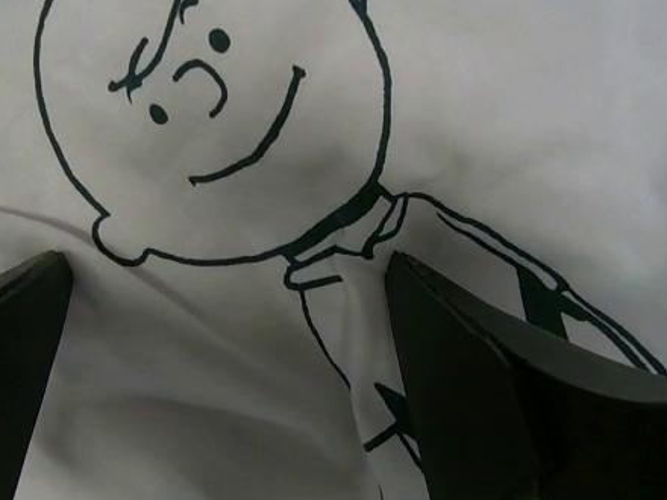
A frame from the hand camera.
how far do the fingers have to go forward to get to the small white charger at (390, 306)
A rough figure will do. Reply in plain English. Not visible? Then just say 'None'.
None
